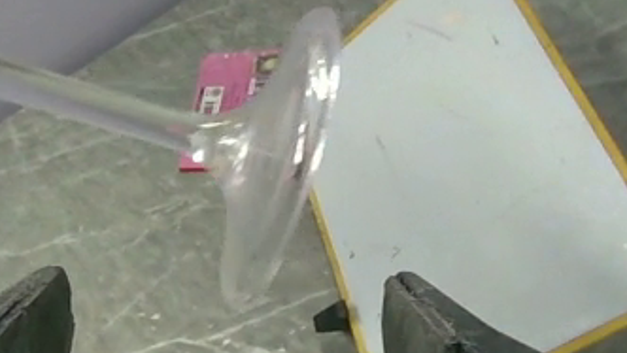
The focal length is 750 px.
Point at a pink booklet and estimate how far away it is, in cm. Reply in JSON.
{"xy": [231, 78], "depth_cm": 71.5}
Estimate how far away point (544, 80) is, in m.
0.461
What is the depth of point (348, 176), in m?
0.563
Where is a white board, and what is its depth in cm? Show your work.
Position in the image: (474, 172)
Endpoints: (325, 241), (592, 108)
Size in pixels = sqrt((592 - 325)^2 + (241 - 108)^2) = 298 px
Physical size: about 21.0 cm
Depth = focal length * physical size / size in pixels = 750 * 21.0 / 298 = 52.9 cm
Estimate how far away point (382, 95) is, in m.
0.556
